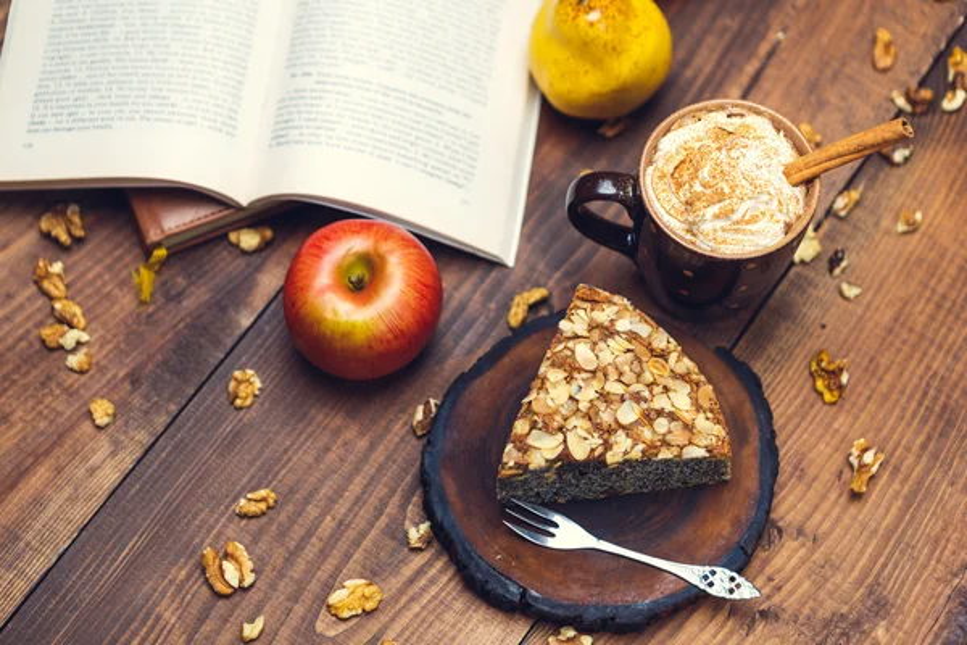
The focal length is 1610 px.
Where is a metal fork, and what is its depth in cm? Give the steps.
Pixel: (584, 539)
Endpoints: (506, 510), (761, 594)
Size in pixels = sqrt((761 - 506)^2 + (594 - 510)^2) = 268 px
True size: about 12.9 cm
Distance from the camera = focal length * true size / size in pixels = 1610 * 12.9 / 268 = 77.5 cm
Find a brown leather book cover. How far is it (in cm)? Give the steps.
Pixel: (186, 216)
Endpoints: (134, 215), (282, 207)
Size in pixels = sqrt((282 - 134)^2 + (215 - 207)^2) = 148 px
True size: about 7.8 cm
Distance from the camera = focal length * true size / size in pixels = 1610 * 7.8 / 148 = 84.9 cm
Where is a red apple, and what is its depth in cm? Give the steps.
Pixel: (361, 299)
Endpoints: (318, 366), (405, 231)
Size in pixels = sqrt((405 - 318)^2 + (366 - 231)^2) = 161 px
True size: about 8.1 cm
Distance from the camera = focal length * true size / size in pixels = 1610 * 8.1 / 161 = 81.0 cm
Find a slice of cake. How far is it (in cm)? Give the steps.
Pixel: (613, 411)
Endpoints: (503, 453), (705, 378)
Size in pixels = sqrt((705 - 503)^2 + (453 - 378)^2) = 215 px
True size: about 10.3 cm
Distance from the camera = focal length * true size / size in pixels = 1610 * 10.3 / 215 = 77.1 cm
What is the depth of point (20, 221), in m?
0.863
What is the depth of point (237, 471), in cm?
82.2
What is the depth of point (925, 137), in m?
0.863
